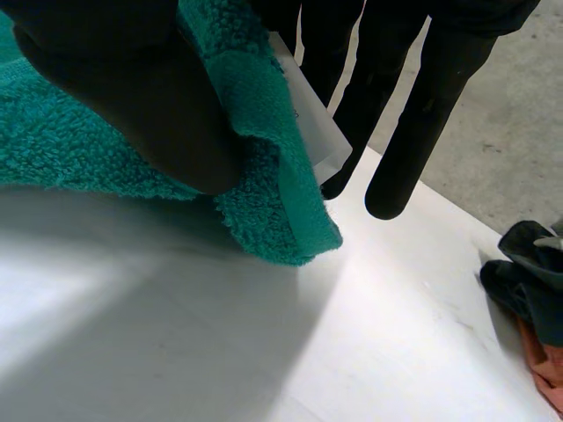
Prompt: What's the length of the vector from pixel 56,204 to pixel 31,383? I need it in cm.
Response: Straight line: 8.8 cm.

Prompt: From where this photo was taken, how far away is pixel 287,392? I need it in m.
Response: That's 0.150 m.

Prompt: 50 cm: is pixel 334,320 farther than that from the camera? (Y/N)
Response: N

